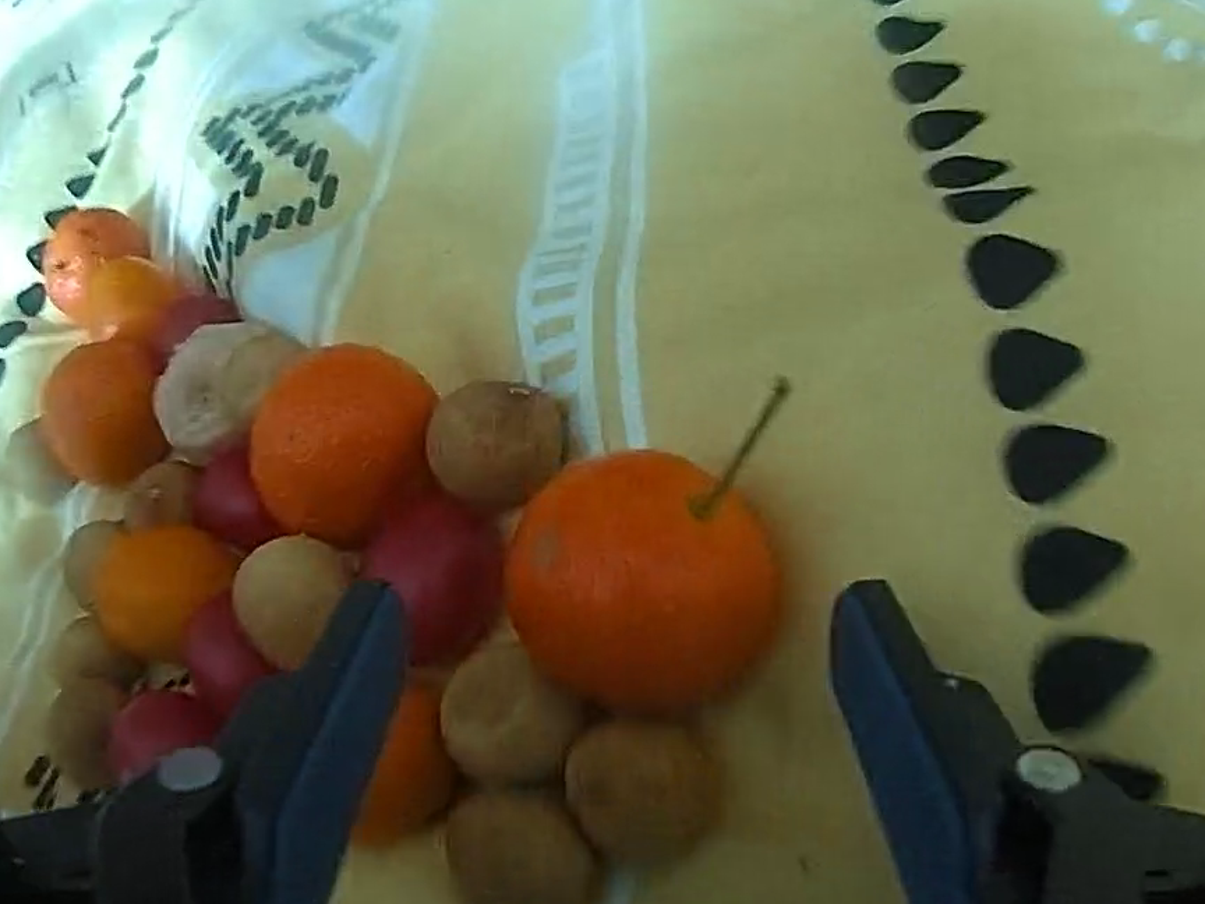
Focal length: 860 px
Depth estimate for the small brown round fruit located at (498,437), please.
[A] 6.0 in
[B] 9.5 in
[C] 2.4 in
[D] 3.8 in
A
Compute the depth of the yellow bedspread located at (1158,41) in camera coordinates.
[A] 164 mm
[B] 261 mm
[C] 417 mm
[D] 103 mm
A
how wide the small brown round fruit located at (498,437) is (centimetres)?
2.5 cm
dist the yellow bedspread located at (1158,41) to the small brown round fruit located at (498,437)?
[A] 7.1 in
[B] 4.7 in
A
